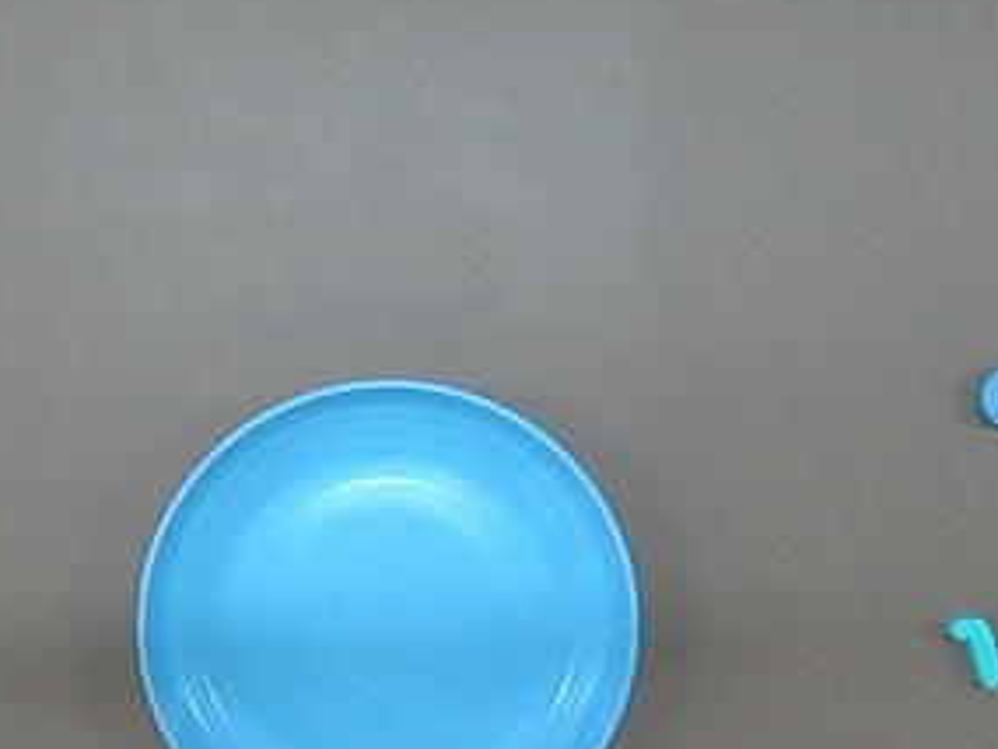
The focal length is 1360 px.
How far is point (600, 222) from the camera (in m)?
0.535
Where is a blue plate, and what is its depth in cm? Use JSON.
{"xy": [386, 589], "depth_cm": 55.3}
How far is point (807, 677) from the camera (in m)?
0.564
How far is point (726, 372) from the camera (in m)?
0.545
